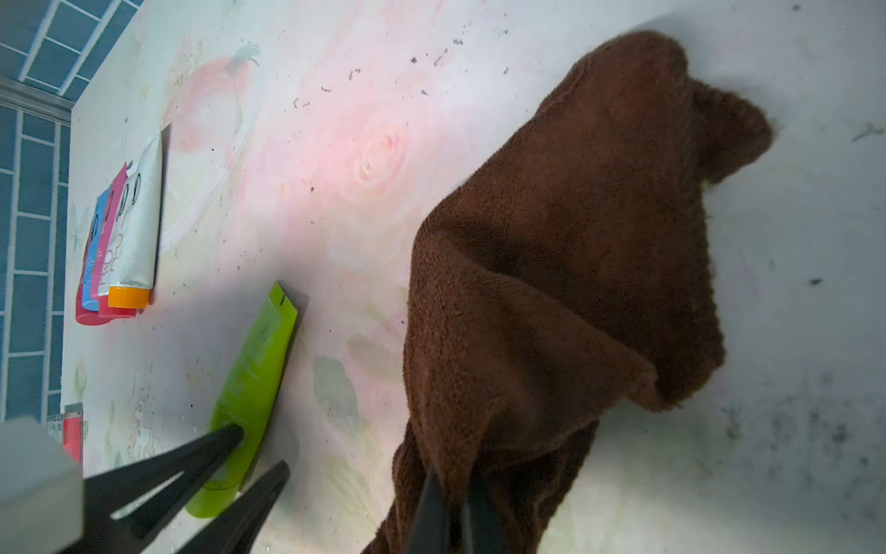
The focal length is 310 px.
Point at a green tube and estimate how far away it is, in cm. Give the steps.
Location: (244, 405)
Opposite edges: (220, 394), (271, 412)
Apparent span = √((271 − 220)² + (412 − 394)²) = 54 px
Physical span ≈ 3.4 cm
Distance from the camera = focal length × physical span ÷ apparent span = 310 × 3.4 ÷ 54 = 19.5 cm
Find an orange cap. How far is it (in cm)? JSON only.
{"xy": [124, 297], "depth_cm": 30.4}
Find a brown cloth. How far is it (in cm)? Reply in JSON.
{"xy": [564, 310], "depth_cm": 9.1}
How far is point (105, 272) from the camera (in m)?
0.32
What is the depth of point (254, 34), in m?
0.25
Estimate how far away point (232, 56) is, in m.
0.27
